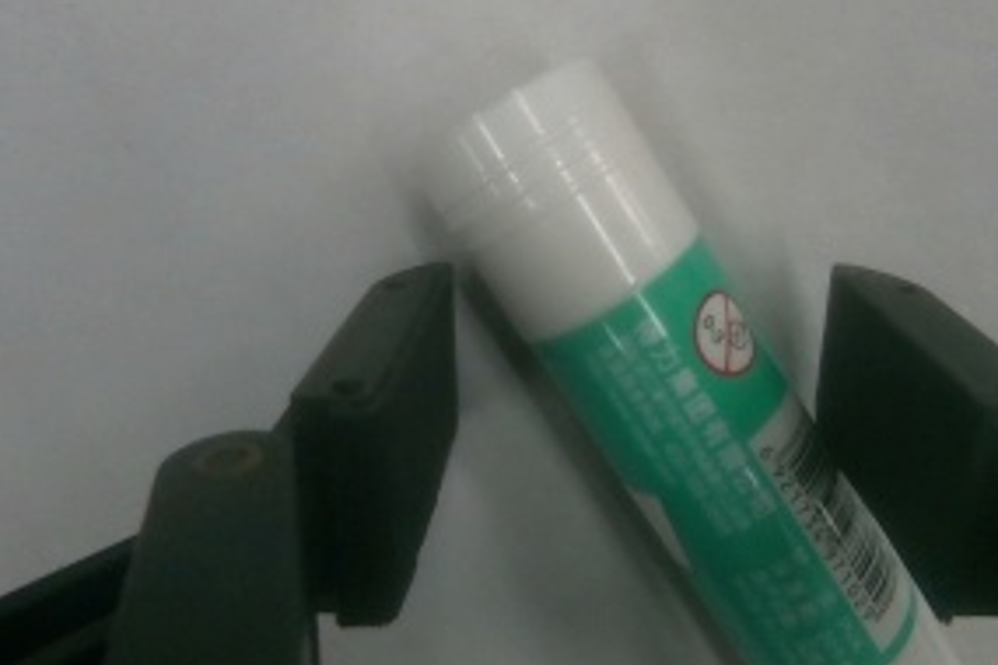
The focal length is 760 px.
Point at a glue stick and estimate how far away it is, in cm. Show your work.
Pixel: (569, 222)
Edges: (614, 463), (772, 364)
Apparent size = √((772 - 614)² + (463 - 364)²) = 186 px
Physical size ≈ 2.2 cm
Depth = focal length × physical size / apparent size = 760 × 2.2 / 186 = 9.0 cm
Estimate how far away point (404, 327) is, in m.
0.08
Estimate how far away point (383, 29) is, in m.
0.10
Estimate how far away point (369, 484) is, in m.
0.06
